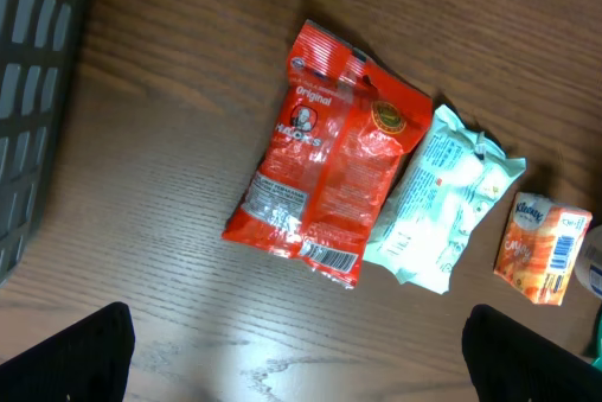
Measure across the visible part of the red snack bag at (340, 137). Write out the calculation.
Actual size ≈ 15.1 cm
Endpoints: (294, 257), (371, 59)
Size in the image = √((371 - 294)² + (257 - 59)²) = 212 px
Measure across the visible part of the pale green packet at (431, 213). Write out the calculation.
Actual size ≈ 12.8 cm
Endpoints: (393, 273), (484, 134)
Size in the image = √((484 - 393)² + (273 - 134)²) = 166 px
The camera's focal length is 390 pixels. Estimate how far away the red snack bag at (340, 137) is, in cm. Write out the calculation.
Distance = focal length · actual size / size in the image = 390 · 15.1 / 212 = 27.8 cm
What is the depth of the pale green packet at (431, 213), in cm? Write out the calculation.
Distance = focal length · actual size / size in the image = 390 · 12.8 / 166 = 30.1 cm
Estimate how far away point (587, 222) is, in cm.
27.0
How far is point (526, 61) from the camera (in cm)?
29.4
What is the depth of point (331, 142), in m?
0.263
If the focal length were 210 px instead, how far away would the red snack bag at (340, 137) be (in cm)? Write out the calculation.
Distance = focal length · actual size / size in the image = 210 · 15.1 / 212 = 15.0 cm
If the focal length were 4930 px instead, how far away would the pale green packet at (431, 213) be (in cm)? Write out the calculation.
Distance = focal length · actual size / size in the image = 4930 · 12.8 / 166 = 380.1 cm
